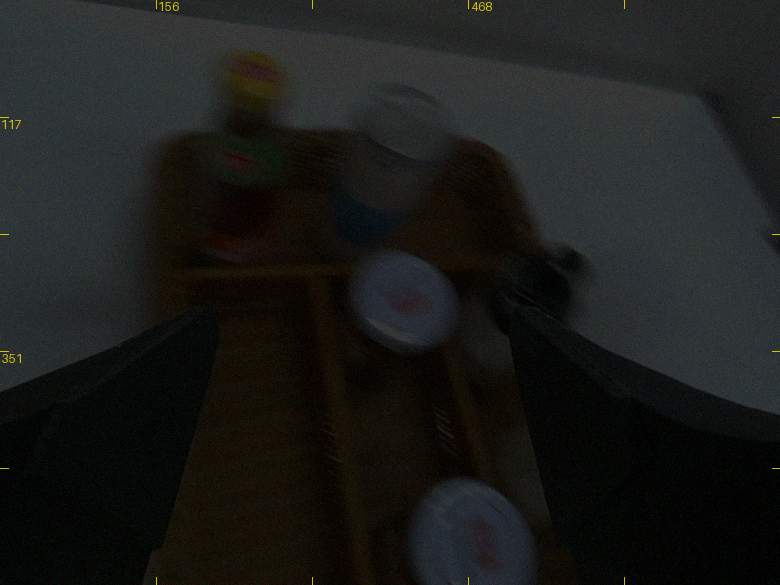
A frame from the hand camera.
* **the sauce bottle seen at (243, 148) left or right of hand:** left
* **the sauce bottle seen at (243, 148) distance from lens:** 286 mm
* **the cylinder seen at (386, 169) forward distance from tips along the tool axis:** 172 mm
